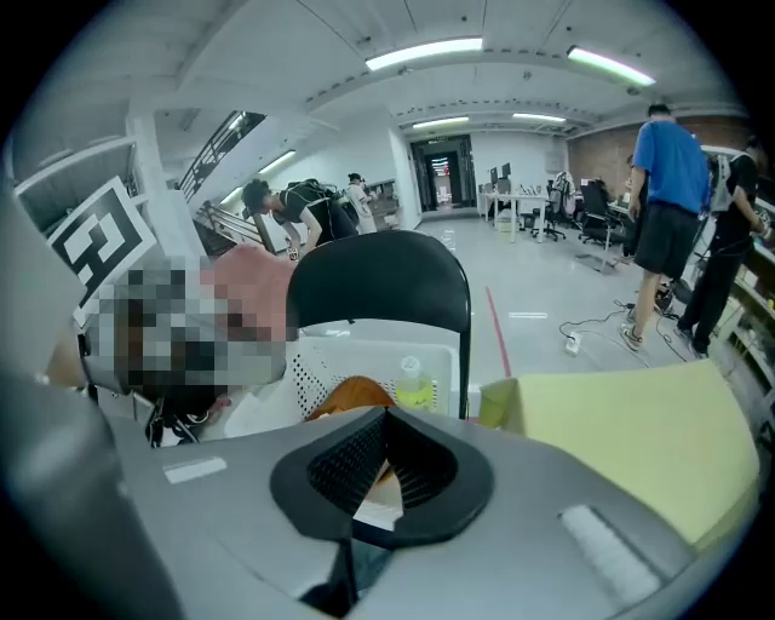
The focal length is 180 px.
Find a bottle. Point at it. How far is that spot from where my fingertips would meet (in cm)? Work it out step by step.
Where the fingertips would meet: pixel (376, 402), depth ≈ 10.7 cm
Bottle: pixel (415, 386), depth ≈ 26.8 cm
Forward = object depth - fingertip depth = 26.8 - 10.7 = 16.1 cm
Right of the fingertips ≈ 5.0 cm
Down from the fingertips ≈ 5.5 cm
Total distance = √(forward² + right² + down²) = √(16.1² + 5.0² + 5.5²) = 17.7 cm
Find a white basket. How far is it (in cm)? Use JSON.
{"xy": [319, 362], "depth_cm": 42.4}
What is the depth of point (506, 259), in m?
2.017
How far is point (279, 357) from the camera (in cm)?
13.8
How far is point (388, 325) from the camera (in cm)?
142.7
